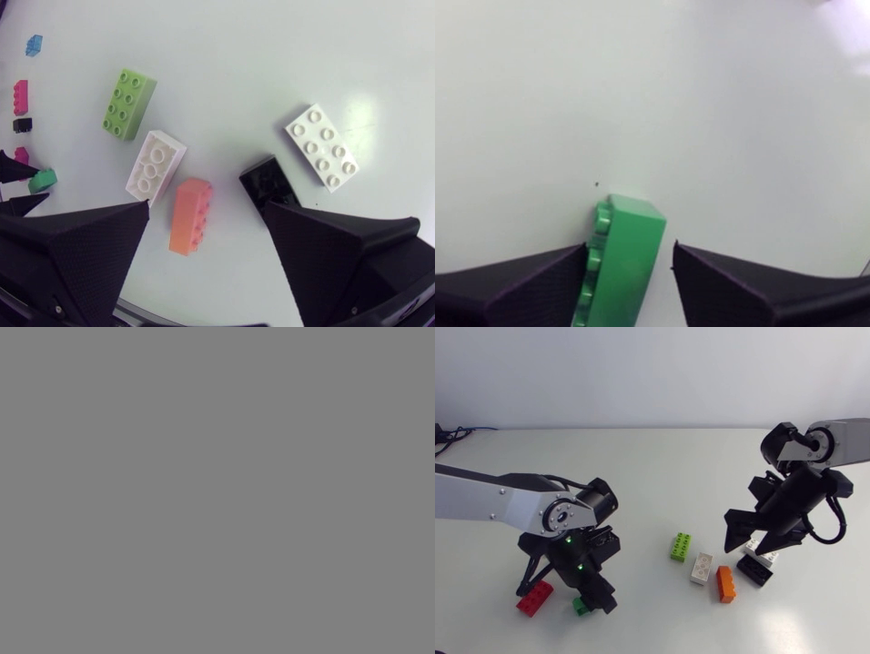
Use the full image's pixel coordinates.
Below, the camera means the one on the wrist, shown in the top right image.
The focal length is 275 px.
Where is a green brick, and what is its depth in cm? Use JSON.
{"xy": [617, 284], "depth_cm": 8.2}
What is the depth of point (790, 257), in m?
0.14
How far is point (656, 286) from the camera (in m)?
0.13
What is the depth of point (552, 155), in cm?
11.7
